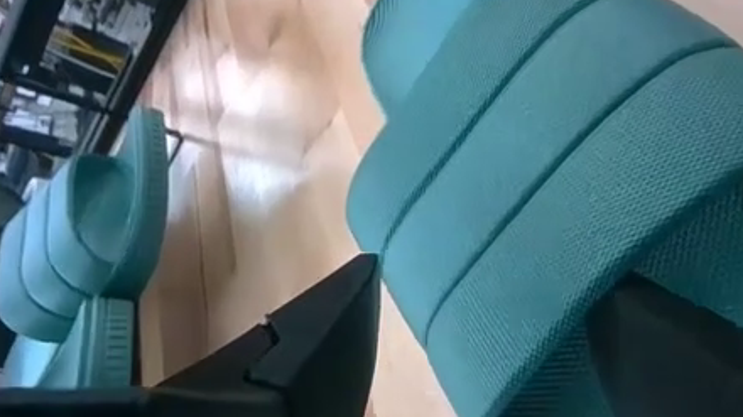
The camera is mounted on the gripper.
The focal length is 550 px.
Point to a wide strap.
<564, 211>
